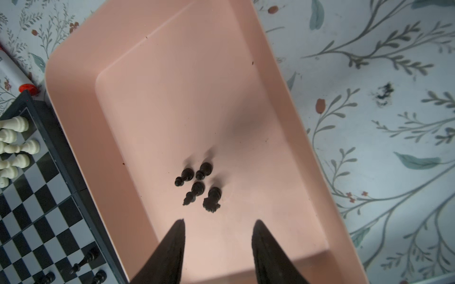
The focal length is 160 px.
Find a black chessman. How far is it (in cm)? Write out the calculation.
Pixel: (198, 187)
Opposite edges: (186, 205), (202, 182)
Size in pixels = sqrt((202 - 186)**2 + (205 - 182)**2) = 28 px
Actual size ~ 2.7 cm
Distance from the camera = focal length * actual size / size in pixels = 160 * 2.7 / 28 = 15.4 cm
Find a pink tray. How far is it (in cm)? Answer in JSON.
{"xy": [166, 85], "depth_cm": 15.9}
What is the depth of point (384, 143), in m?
0.12
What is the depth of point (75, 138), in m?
0.15
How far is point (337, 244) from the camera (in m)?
0.12
